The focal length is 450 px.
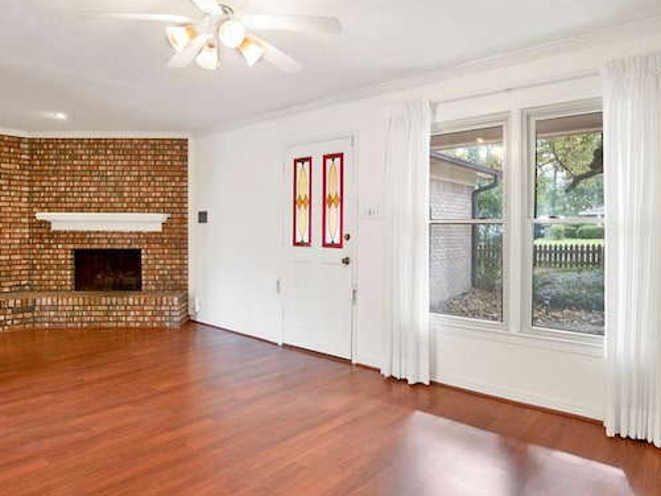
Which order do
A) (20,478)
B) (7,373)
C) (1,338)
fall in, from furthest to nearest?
1. (1,338)
2. (7,373)
3. (20,478)

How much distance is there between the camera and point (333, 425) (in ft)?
9.53

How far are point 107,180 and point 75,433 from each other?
407 centimetres

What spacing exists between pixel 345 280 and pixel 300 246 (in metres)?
0.71

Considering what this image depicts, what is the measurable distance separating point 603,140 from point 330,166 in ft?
7.81

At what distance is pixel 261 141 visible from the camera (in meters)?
5.12

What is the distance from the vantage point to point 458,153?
3656mm

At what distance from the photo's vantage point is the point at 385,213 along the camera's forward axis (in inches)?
152

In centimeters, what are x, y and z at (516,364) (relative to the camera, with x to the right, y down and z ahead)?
(137, 86, 329)

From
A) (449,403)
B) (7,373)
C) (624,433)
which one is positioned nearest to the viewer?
(624,433)

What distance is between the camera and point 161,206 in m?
6.04

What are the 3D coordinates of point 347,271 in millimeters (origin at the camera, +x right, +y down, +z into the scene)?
(168, 221, 4325)

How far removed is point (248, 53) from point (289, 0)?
0.38 m

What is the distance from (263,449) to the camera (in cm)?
258

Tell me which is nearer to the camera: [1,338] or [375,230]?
[375,230]

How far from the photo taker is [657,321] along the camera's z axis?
2611 mm

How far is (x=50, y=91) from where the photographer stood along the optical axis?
4.20 metres

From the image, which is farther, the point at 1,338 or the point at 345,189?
the point at 1,338

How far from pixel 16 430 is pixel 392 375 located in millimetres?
2665

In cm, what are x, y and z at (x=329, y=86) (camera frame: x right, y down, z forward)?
(-1, -145, 400)

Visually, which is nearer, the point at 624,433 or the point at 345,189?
the point at 624,433

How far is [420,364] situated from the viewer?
3.66 meters

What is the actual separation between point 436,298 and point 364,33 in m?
2.15
